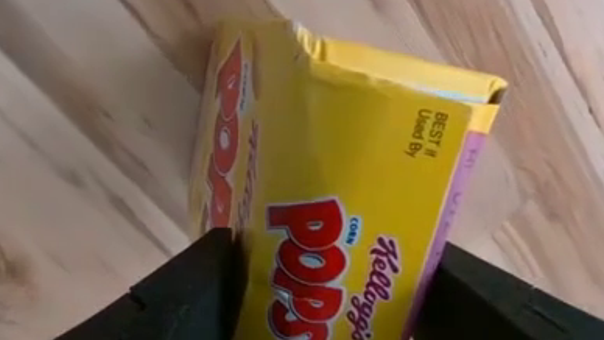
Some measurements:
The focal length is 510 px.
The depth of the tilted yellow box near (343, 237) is 78 mm.
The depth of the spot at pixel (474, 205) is 243 mm.
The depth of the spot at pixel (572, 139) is 245 mm.
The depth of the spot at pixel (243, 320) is 84 mm.
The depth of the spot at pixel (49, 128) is 188 mm.
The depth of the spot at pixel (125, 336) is 61 mm.
